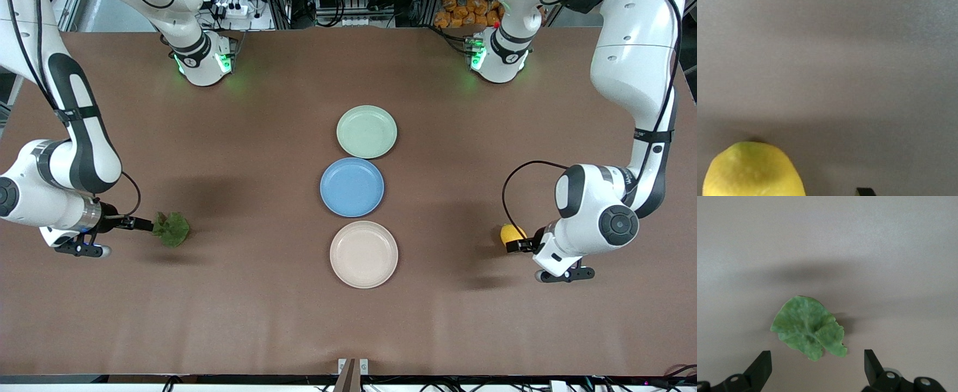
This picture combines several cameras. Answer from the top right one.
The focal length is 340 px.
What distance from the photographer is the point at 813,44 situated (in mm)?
223

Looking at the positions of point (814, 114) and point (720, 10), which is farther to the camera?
point (814, 114)

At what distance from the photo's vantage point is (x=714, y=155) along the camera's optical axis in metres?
0.236

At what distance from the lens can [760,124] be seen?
0.767 feet

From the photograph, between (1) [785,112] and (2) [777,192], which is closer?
(2) [777,192]

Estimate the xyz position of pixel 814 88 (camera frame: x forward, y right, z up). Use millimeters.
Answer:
(231, -9, 7)

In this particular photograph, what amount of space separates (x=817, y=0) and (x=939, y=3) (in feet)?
0.261

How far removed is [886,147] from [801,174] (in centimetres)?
6.4

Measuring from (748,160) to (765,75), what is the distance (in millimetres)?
61

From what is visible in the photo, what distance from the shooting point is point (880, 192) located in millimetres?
260

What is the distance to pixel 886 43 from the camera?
229mm

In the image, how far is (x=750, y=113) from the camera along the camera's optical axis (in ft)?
0.756

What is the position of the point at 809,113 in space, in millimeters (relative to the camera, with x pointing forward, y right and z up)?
(236, -13, -10)

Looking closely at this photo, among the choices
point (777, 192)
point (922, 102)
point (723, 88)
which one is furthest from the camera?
point (922, 102)

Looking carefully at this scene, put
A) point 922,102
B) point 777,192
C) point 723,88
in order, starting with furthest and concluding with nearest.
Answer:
point 922,102
point 723,88
point 777,192

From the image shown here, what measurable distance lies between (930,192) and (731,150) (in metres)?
0.152

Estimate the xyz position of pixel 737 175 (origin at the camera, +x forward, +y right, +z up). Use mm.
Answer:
(187, -51, -44)

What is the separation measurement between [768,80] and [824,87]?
0.125ft

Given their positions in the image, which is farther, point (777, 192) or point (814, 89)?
point (814, 89)

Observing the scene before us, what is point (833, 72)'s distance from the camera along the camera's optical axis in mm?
230

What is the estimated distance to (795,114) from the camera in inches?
9.25

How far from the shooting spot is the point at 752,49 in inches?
8.60

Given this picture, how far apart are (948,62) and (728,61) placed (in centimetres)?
14.8
